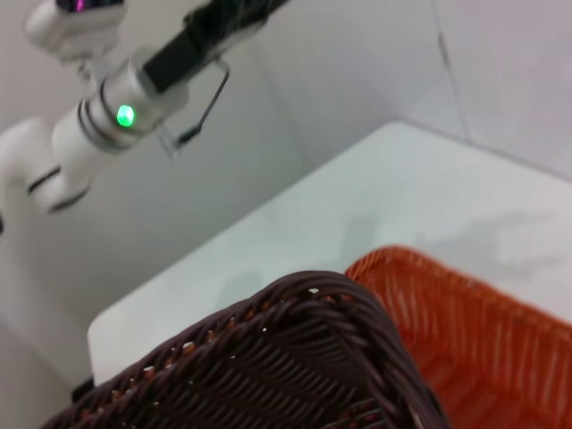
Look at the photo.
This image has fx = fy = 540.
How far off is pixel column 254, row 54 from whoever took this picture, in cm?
115.5 centimetres

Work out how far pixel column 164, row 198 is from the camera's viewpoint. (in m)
1.273 metres

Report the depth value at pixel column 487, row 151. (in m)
0.720 metres

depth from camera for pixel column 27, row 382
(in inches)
54.6 inches

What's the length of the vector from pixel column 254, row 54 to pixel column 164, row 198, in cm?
39.3 centimetres

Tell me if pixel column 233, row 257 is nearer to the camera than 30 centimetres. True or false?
false

